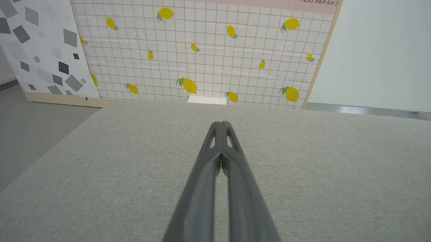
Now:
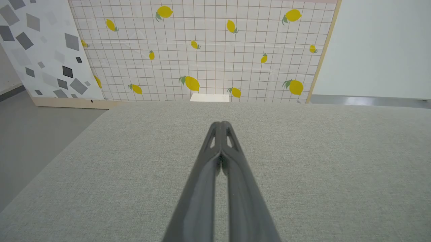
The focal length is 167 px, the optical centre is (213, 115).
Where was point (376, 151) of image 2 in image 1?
[370, 158]
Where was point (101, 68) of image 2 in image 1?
[98, 65]
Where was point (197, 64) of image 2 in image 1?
[196, 66]
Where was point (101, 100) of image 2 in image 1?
[96, 98]
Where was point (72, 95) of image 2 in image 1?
[66, 92]
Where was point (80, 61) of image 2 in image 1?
[77, 57]
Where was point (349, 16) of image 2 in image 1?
[345, 28]
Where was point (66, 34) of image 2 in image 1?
[64, 30]
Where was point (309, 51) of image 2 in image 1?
[306, 59]
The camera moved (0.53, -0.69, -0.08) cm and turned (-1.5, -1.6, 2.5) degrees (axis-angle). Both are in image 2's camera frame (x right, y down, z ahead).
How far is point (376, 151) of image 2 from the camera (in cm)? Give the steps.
In image 1: (370, 158)
Lens distortion: too large to triangulate
Depth ~ 28.6 cm
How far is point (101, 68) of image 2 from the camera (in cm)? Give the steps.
In image 1: (98, 65)
Lens distortion: small
Corrected for the turn = (98, 65) rotated by (1.5, 1.6, -2.5) degrees = (102, 66)
Disparity in y = 66 - 68 = -2 px, too small to triangulate
Depth ~ 93.7 cm
